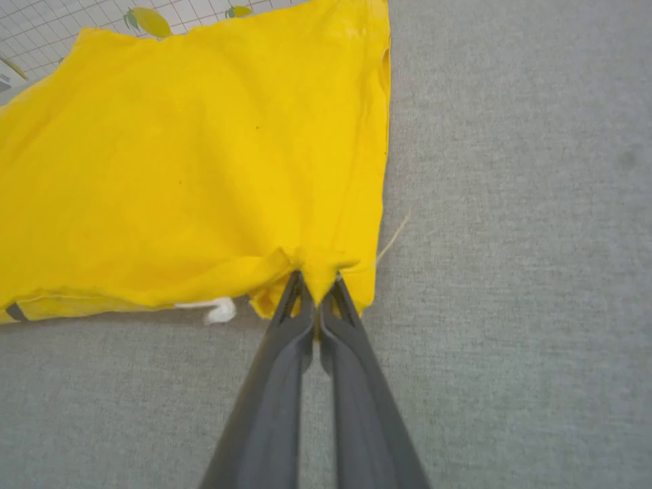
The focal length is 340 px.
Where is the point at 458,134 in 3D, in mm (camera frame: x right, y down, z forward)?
(72, -60, 188)

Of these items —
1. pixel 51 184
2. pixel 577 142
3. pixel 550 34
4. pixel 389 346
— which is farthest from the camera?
pixel 51 184

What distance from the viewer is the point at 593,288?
13.8 centimetres

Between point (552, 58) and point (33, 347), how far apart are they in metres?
0.360

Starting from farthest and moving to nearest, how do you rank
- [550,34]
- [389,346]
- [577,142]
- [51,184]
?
[51,184] > [550,34] > [577,142] > [389,346]

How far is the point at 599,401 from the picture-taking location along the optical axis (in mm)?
123

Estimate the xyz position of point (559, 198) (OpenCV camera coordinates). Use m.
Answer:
(0.106, -0.021, 0.158)

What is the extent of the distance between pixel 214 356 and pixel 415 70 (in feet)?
0.698

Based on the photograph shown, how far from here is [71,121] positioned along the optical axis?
275 mm

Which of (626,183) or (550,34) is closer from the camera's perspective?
(626,183)

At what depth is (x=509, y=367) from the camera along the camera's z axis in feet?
0.437

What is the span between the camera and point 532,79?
19.8 cm

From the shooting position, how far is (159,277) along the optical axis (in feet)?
0.589

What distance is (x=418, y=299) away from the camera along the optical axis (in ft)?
0.496

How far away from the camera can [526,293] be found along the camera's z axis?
0.143 metres

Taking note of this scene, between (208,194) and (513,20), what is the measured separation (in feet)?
0.771

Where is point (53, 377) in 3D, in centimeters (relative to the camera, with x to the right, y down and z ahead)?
(-15.7, 7.7, 18.2)

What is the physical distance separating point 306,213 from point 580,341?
123 millimetres

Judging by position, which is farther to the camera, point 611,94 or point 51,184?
point 51,184

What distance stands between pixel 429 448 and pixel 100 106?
334mm

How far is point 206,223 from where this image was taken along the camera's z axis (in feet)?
0.621

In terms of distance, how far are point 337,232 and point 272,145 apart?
7.5 centimetres
